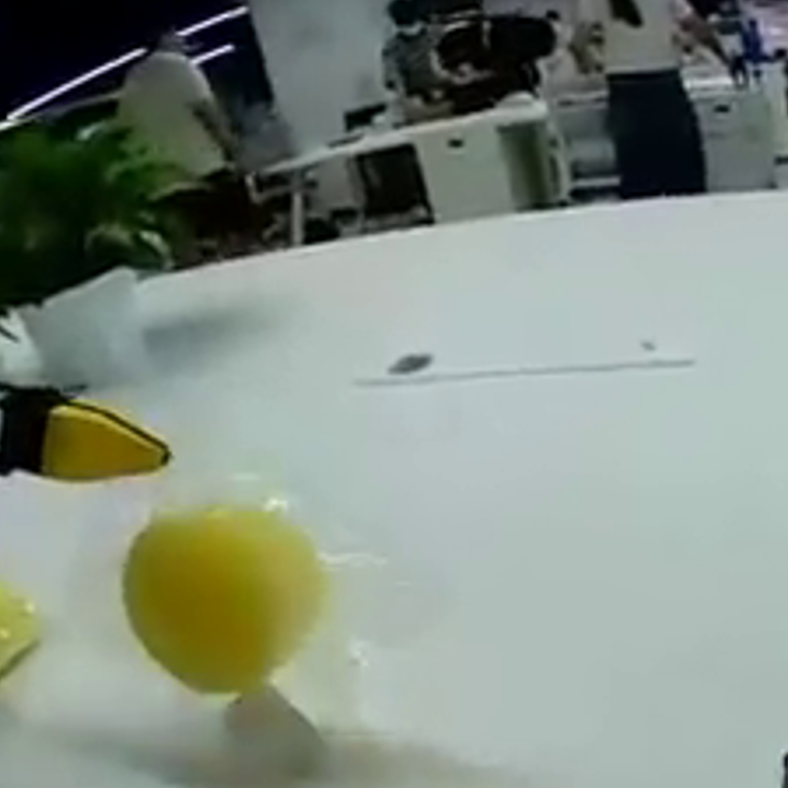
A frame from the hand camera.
**Question:** If this photo were flipped upside down, would the round yellow silicone block @ (218, 579) appear below the potted plant?
**Answer:** no

**Question:** If some code reports x(the potted plant) < x(the round yellow silicone block @ (218, 579)) for this photo, which way across the image, right or left, does its x-axis run?
**Answer:** right

**Question:** Which would survive longer if the image were gradually cropped from the left: the round yellow silicone block @ (218, 579) or the potted plant?
**Answer:** the round yellow silicone block

**Question:** If you convert top-origin pixel y to y-up coordinates using y' = height - y, which has the larger y', the potted plant or the round yellow silicone block @ (218, 579)?
**Answer:** the potted plant

